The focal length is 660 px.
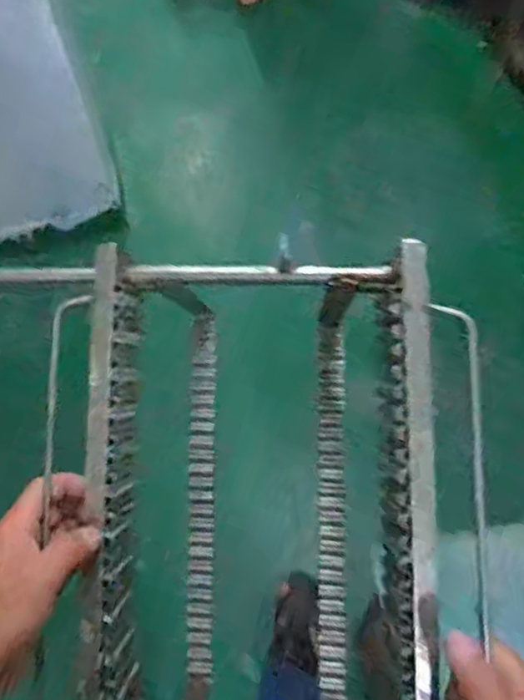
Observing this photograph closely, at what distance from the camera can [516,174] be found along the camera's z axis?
2137mm

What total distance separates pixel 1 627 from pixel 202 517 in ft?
0.922

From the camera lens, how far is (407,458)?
1.531 feet

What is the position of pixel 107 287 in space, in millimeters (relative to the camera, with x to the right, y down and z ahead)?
(-118, -48, 481)

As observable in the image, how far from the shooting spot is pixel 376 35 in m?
2.610

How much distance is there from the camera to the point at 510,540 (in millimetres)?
887

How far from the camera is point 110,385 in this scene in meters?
0.485

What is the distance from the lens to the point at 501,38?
7.129 feet

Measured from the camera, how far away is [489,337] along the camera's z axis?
7.069ft

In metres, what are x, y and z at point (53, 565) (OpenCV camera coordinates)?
(-0.142, 0.144, 0.438)

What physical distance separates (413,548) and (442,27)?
236.0 centimetres

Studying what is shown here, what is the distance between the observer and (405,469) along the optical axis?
18.53 inches

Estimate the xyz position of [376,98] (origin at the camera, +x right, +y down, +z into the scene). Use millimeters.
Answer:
(433, -986, 2577)

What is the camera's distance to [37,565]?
0.436 metres
